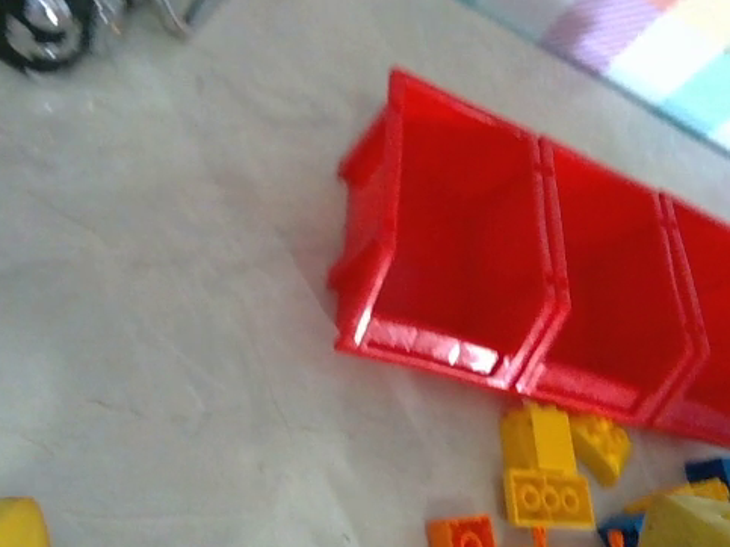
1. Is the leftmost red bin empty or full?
The leftmost red bin is empty.
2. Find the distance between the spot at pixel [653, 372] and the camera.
16.5 in.
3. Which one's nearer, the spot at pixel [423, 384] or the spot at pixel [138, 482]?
The spot at pixel [138, 482].
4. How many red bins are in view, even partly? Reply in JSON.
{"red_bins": 3}
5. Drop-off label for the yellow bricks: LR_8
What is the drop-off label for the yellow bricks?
The drop-off label for the yellow bricks is LR_8.
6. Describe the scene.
Red open-fronted plastic bins sit side by side on a pale, marbled surface. Yellow, orange and blue toy bricks lie near them along the bottom right. A checked pastel cloth shows in the top right corner, and part of a dark wheel with shiny metal is in the top left.
